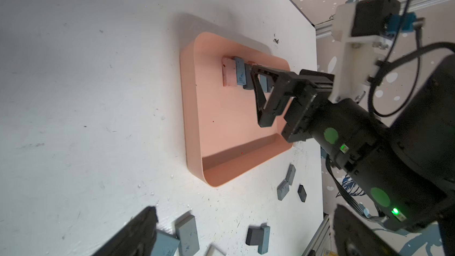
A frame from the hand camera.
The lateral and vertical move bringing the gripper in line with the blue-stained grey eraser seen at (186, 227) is 0.073 m left and 0.140 m down.
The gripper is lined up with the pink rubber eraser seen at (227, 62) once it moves 0.027 m left and 0.017 m up.
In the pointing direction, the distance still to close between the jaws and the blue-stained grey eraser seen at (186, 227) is 0.082 m.
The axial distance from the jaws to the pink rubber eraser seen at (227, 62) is 0.242 m.
